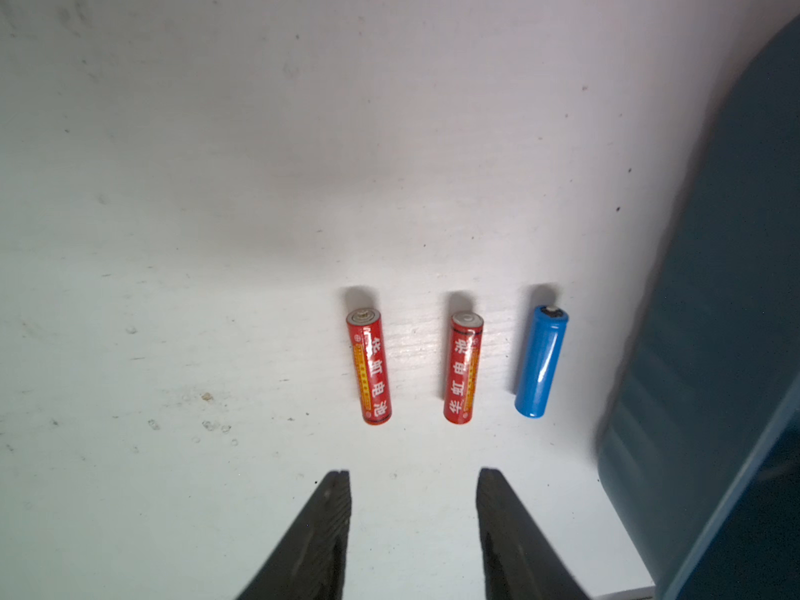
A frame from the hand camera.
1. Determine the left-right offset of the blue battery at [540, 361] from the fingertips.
51mm to the right
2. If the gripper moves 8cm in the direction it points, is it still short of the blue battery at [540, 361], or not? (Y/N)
N
